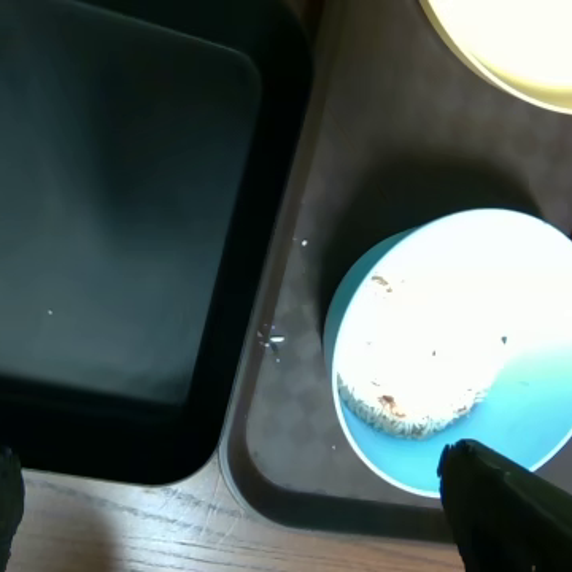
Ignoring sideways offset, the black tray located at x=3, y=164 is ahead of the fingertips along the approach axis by 0.138m.
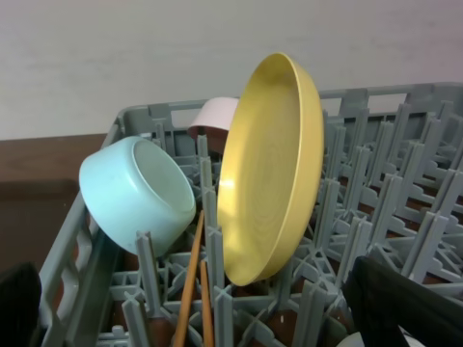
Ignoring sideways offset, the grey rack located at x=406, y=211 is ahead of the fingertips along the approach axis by 0.224m.
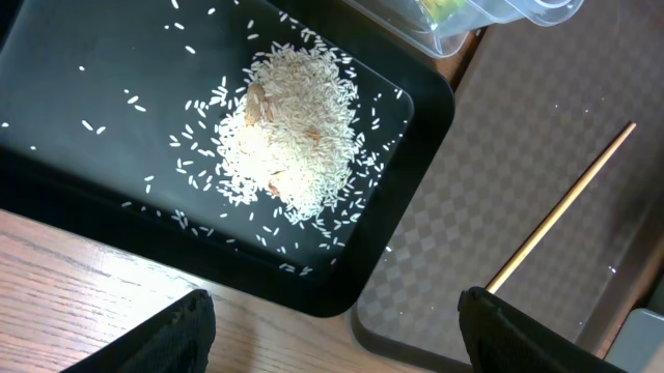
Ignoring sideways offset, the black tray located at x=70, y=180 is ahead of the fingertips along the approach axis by 0.122m.
